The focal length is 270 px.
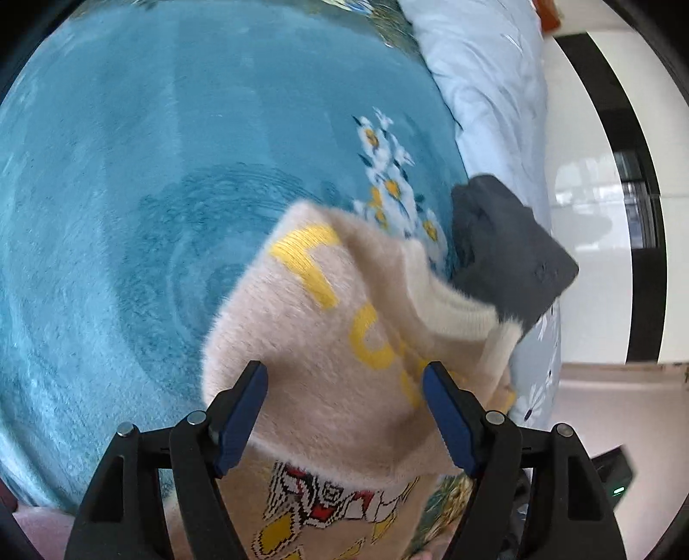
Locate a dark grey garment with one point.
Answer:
[508, 250]

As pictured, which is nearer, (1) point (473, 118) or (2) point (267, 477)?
(2) point (267, 477)

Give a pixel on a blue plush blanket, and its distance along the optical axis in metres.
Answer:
(129, 216), 0.095 metres

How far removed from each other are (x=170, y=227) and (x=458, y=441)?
0.509 ft

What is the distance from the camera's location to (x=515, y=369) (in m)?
0.430

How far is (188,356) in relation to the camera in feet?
0.375

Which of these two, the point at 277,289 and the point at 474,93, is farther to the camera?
the point at 474,93

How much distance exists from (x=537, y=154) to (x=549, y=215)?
0.215m

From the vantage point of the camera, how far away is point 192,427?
6.3 centimetres

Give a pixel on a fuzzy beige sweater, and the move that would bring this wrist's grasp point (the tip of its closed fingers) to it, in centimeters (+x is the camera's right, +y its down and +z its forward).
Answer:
(336, 345), offset (-0.3, -1.3, -1.1)

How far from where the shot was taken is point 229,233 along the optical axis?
13.2 cm

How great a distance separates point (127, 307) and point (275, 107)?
0.519 ft

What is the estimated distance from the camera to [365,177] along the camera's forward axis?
0.199 meters

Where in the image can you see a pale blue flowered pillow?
(487, 86)

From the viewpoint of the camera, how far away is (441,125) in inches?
11.79

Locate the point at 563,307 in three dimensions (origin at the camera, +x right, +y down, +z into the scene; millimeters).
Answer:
(1241, 60, 1111)

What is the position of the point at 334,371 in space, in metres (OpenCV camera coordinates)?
(-0.004, 0.035, 0.120)

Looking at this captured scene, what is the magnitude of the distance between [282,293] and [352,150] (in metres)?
0.147

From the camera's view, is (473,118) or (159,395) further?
(473,118)

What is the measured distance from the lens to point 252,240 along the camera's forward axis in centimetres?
14.0

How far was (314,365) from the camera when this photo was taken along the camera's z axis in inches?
4.57
